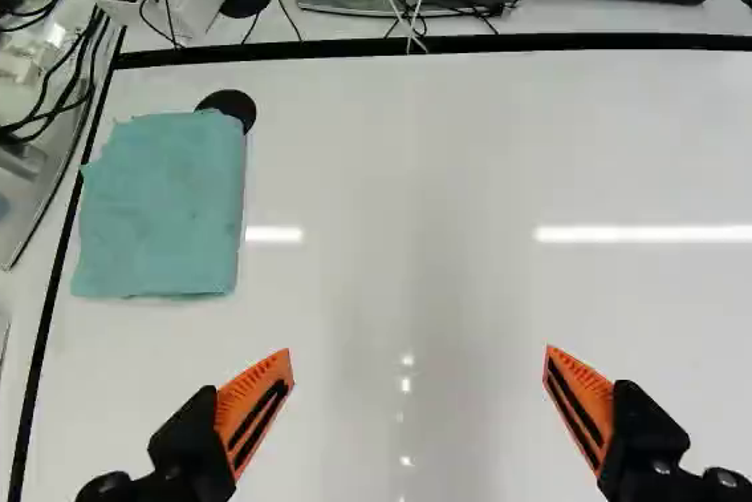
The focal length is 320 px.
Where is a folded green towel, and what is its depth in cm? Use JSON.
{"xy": [162, 207], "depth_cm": 38.6}
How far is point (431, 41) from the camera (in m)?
0.462
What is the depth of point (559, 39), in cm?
45.7
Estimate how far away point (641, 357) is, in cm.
35.4
